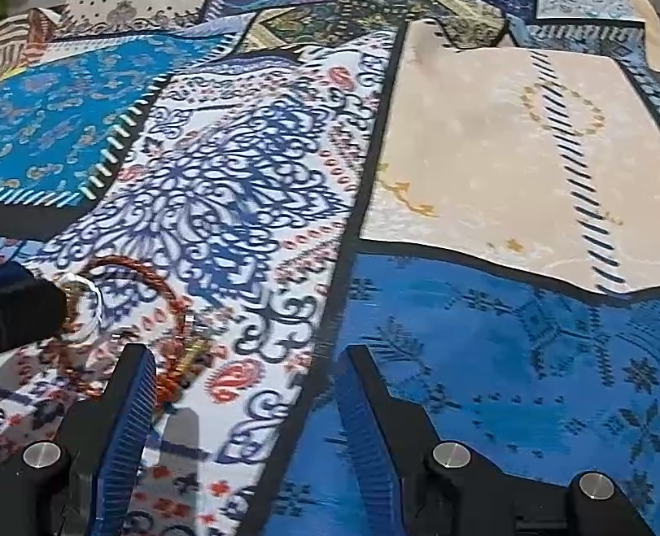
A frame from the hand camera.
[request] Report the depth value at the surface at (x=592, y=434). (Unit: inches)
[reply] 5.0 inches.
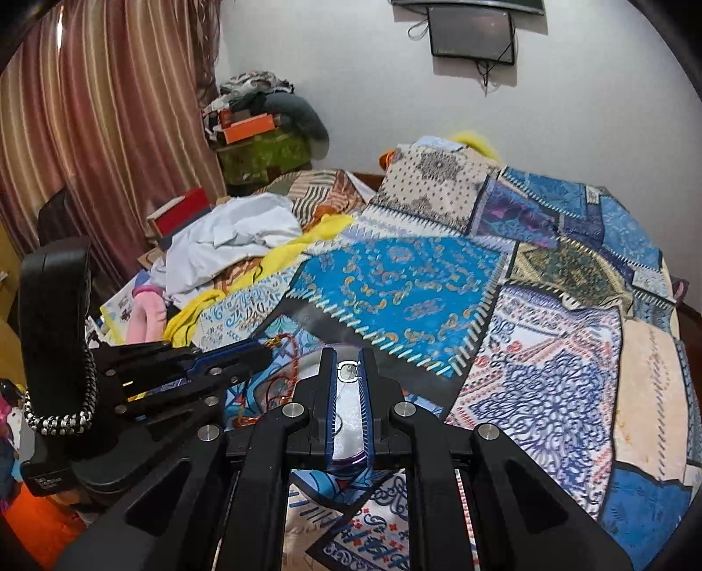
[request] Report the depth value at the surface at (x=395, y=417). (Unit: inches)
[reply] 2.9 inches.
